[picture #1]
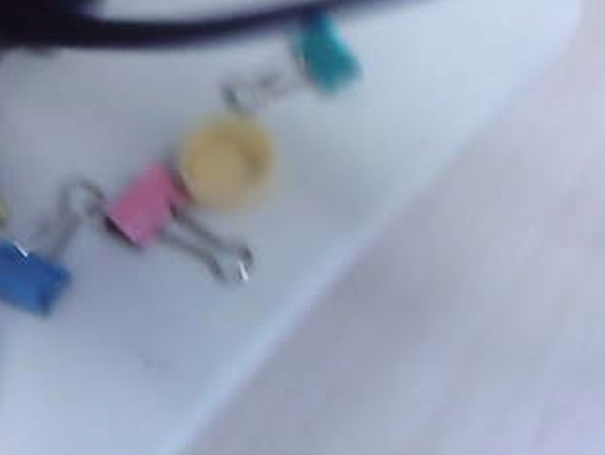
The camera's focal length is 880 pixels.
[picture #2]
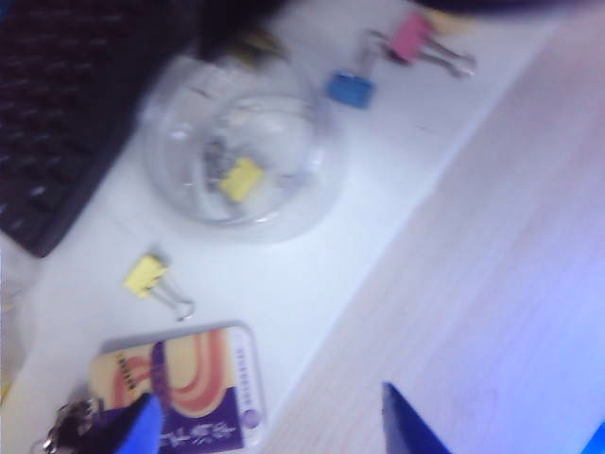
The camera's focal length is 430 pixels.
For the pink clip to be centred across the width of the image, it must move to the left.
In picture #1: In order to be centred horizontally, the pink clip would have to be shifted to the right.
